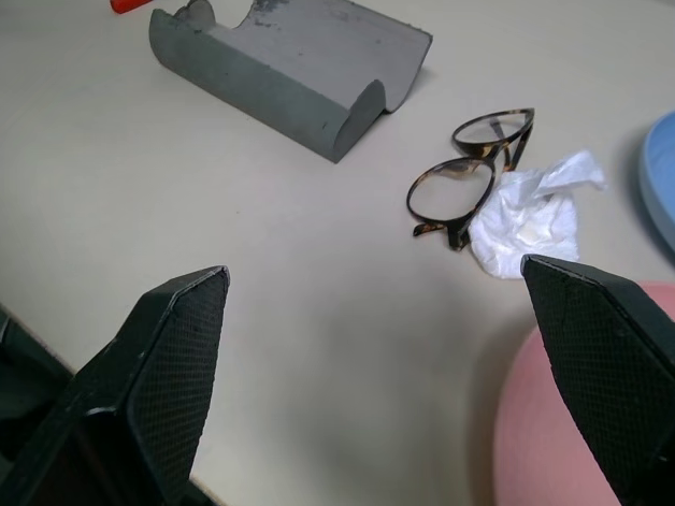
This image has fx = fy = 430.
camera-nearest of the surface at (x=528, y=111) and the surface at (x=88, y=333) ... the surface at (x=88, y=333)
camera-nearest of the surface at (x=192, y=17) and the surface at (x=419, y=318) ... the surface at (x=419, y=318)
camera-nearest of the surface at (x=613, y=282) and the surface at (x=440, y=351) ... the surface at (x=613, y=282)
distance the surface at (x=88, y=333) to the surface at (x=528, y=111) ... 28.5 centimeters
the surface at (x=329, y=138) distance to camera ... 24.0 centimeters
3D distance between the surface at (x=613, y=282) and the surface at (x=192, y=17) ... 31.4 centimeters
